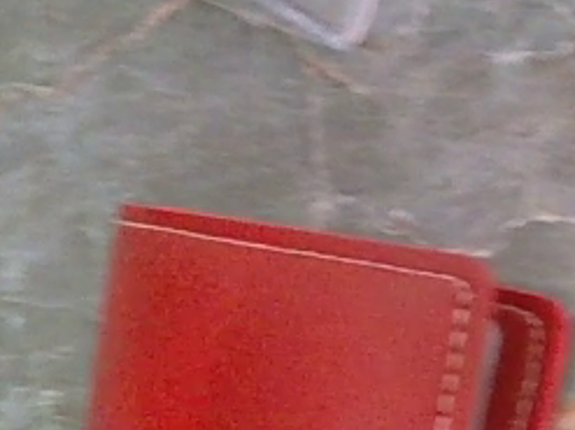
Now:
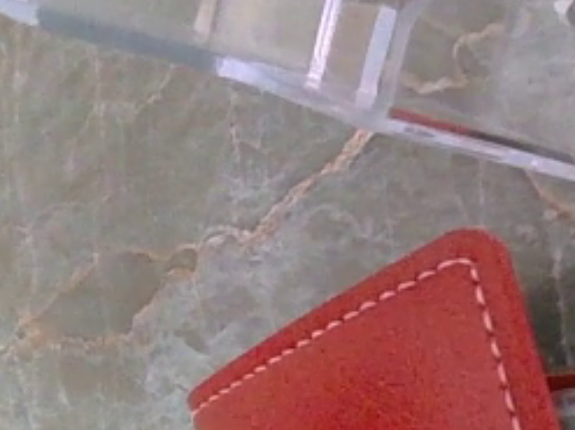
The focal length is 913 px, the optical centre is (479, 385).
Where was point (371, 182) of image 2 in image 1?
[166, 47]
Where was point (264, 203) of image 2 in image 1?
[64, 64]
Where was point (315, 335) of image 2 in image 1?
moved
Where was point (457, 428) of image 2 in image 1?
moved
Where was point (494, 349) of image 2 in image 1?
moved
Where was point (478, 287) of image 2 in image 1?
moved
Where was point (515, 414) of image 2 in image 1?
moved
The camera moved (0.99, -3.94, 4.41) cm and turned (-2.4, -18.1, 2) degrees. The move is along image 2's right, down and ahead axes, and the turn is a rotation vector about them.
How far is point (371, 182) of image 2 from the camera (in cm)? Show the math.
In image 1: (166, 47)
Lens distortion: small
Without the rotation = (166, 47) rotated by (2.4, 18.1, -2) degrees = (452, 29)
Parallax in y = 29 - 182 = -153 px
Pixels from centre = 29 - 385 = -356 px
Depth = (focal length * move down - pixels from centre * move ahead) / parallax = (913 * (-3.94) - (-356) * 4.41) / (-153) = (-3597.22 - (-1569.96)) / (-153) = -2027.26 / (-153) = 13.3 cm
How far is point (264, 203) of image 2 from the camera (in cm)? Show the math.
In image 1: (64, 64)
Lens distortion: small
Without the rotation = (64, 64) rotated by (2.4, 18.1, -2) degrees = (364, 59)
Parallax in y = 59 - 203 = -144 px
Pixels from centre = 59 - 385 = -326 px
Depth = (focal length * move down - pixels from centre * move ahead) / parallax = (913 * (-3.94) - (-326) * 4.41) / (-144) = (-3597.22 - (-1437.66)) / (-144) = -2159.56 / (-144) = 15.0 cm
